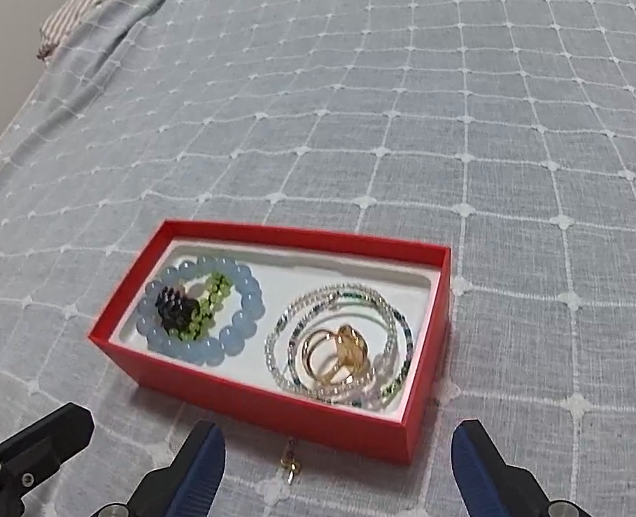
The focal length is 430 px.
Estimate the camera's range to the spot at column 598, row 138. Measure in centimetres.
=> 37.9 centimetres.
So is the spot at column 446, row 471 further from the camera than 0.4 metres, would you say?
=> No.
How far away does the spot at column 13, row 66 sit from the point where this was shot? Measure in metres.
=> 1.182 metres.
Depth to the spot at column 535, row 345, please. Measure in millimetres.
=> 241 millimetres.
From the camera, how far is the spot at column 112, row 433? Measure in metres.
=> 0.258 metres.
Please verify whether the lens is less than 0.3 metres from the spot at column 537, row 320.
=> Yes.
